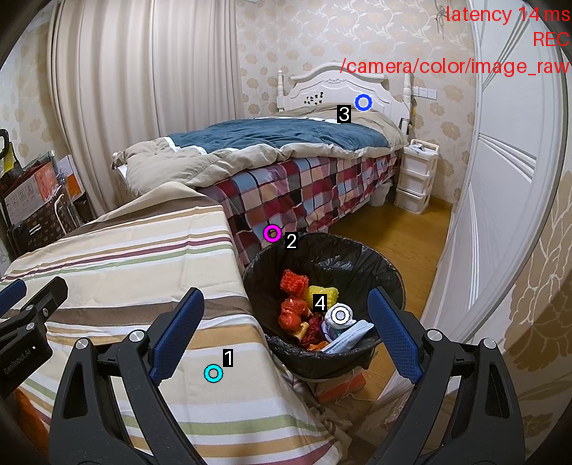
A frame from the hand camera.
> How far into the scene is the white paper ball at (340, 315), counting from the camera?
36.1 centimetres
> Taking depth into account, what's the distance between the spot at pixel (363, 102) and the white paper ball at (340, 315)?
207.3 centimetres
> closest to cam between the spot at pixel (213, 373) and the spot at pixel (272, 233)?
The spot at pixel (213, 373)
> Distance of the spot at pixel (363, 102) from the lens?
176.7 centimetres
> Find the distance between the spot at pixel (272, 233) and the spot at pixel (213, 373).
62.2 centimetres
